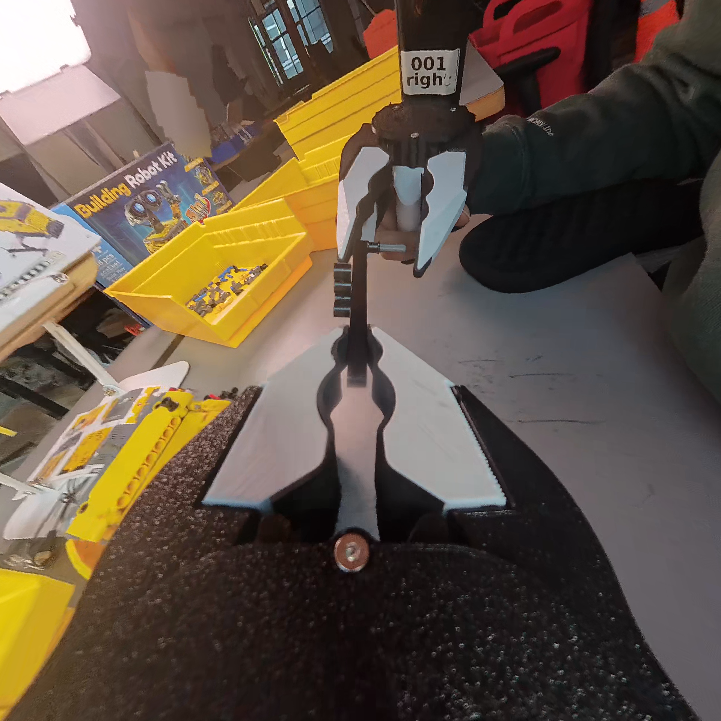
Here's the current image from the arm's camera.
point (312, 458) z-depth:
3 in
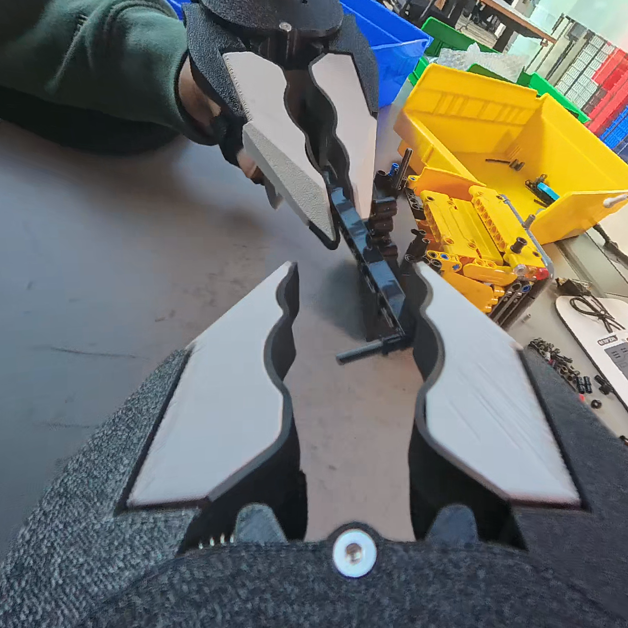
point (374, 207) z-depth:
6 in
